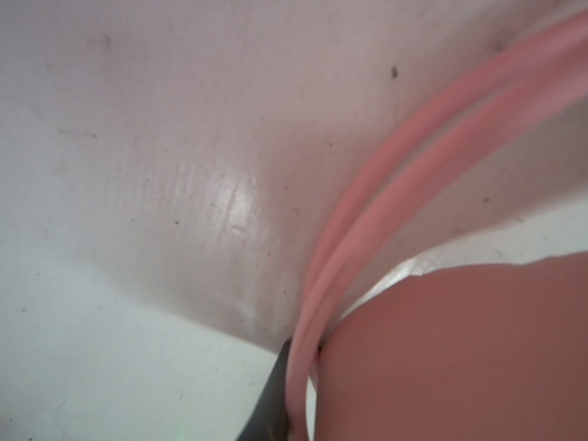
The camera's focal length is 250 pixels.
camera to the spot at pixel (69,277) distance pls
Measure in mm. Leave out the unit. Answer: 91
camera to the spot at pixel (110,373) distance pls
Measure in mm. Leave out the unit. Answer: 112
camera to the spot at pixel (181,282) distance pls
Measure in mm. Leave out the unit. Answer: 88
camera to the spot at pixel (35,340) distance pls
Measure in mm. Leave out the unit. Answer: 107
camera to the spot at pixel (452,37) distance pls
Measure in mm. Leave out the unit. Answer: 51
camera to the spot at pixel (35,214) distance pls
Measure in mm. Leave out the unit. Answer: 81
